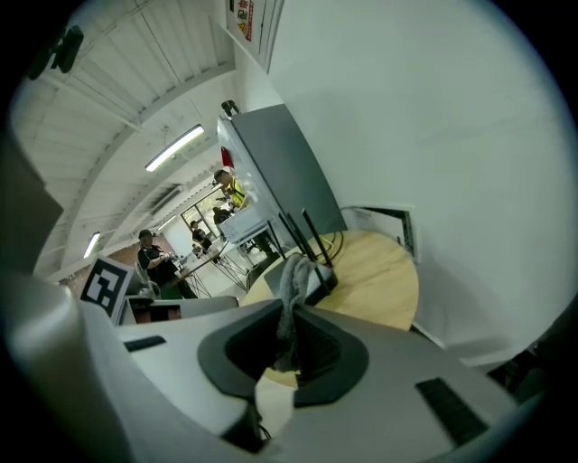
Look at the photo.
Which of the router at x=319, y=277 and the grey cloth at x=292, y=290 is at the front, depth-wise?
The grey cloth.
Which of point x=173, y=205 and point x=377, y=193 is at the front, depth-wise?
Point x=377, y=193.
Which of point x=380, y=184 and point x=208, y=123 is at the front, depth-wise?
Point x=380, y=184.
